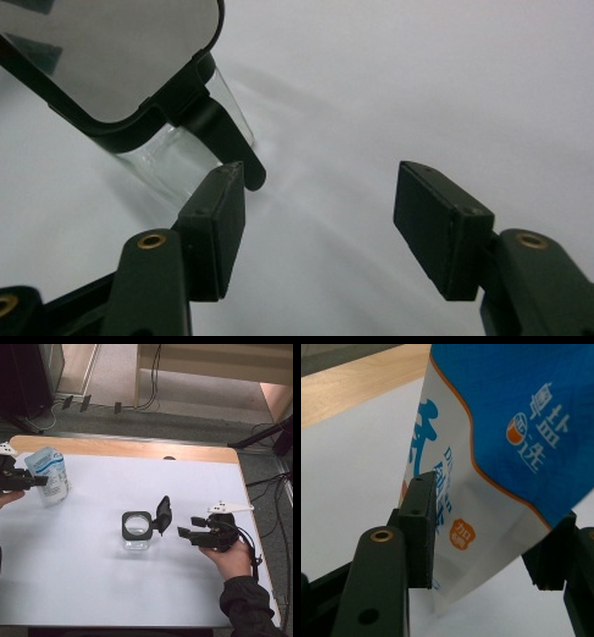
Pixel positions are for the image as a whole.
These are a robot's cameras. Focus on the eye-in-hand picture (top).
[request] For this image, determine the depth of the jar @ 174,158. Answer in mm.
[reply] 228 millimetres
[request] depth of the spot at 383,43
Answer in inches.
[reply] 9.7 inches
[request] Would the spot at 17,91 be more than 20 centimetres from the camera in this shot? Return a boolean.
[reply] true
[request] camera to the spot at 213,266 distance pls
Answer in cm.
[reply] 6.9 centimetres
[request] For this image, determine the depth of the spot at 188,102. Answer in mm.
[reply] 133 millimetres
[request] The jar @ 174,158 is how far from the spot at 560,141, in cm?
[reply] 24.5 centimetres
